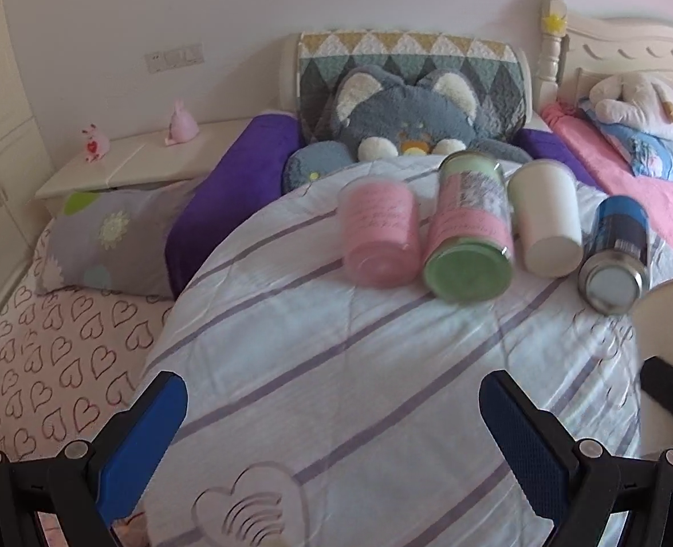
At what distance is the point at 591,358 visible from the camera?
0.204 metres

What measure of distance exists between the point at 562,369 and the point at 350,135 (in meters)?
0.765

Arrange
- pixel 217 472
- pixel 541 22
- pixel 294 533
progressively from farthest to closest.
1. pixel 541 22
2. pixel 217 472
3. pixel 294 533

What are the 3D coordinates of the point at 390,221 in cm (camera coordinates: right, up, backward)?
(3.7, 3.6, -24.2)

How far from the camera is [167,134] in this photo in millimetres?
1184

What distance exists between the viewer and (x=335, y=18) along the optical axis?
907mm

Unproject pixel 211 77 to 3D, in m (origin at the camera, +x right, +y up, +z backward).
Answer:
(-0.450, 0.709, -1.075)

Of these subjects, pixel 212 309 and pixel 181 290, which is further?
pixel 181 290

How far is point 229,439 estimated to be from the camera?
184 mm

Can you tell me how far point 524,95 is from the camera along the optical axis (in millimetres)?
824

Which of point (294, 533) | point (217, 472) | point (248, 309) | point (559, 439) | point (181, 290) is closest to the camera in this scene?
point (559, 439)

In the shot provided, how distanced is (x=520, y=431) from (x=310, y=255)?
0.233 m

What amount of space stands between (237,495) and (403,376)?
12.3 centimetres

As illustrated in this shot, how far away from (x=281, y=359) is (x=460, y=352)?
118 mm

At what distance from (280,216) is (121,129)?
136.9cm

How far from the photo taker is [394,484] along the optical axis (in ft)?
0.536

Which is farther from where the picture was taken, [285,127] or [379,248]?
[285,127]

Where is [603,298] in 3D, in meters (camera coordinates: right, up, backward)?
(0.213, -0.020, -0.222)

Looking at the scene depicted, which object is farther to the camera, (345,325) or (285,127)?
(285,127)

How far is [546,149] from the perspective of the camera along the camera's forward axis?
2.425 feet

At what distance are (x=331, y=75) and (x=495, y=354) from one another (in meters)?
0.898

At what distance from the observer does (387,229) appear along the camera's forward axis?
0.777 ft

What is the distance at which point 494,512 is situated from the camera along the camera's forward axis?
0.472 feet
